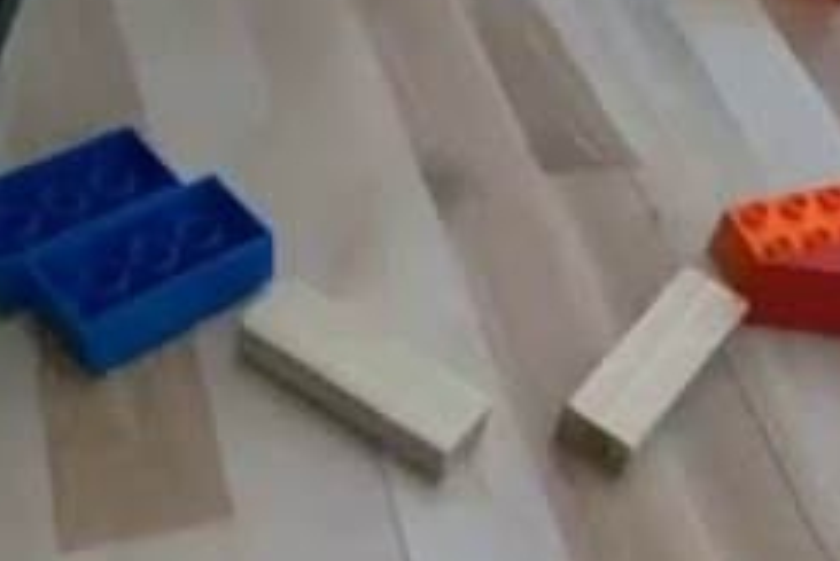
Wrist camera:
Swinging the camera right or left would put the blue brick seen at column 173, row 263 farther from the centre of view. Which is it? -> Right
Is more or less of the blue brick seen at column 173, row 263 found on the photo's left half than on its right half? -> More
